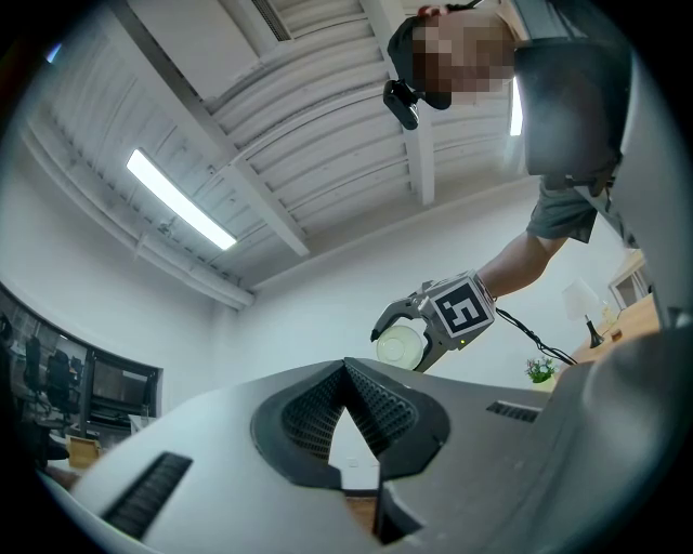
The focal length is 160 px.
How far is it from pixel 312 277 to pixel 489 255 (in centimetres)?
179.2

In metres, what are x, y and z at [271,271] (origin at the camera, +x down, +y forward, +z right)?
(-0.014, 1.925, -0.945)

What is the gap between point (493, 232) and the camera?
3.955 feet

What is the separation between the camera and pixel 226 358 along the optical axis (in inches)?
62.31

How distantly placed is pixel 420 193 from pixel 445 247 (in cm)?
56.7

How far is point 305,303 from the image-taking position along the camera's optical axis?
170.2cm

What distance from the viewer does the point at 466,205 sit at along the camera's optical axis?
1.45m

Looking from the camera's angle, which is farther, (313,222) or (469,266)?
(313,222)

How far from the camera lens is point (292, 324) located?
1638 millimetres

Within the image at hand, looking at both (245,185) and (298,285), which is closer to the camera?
(245,185)

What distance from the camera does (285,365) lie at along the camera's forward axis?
4.683 ft

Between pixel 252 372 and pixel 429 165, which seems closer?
pixel 429 165

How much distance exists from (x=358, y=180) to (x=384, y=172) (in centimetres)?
26.0

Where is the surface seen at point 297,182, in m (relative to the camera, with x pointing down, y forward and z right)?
(-0.802, 1.307, -0.441)

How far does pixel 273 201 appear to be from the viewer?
1.29 m

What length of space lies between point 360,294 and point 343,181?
107.4 cm

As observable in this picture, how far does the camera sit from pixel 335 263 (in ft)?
5.89

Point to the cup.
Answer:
(397, 345)
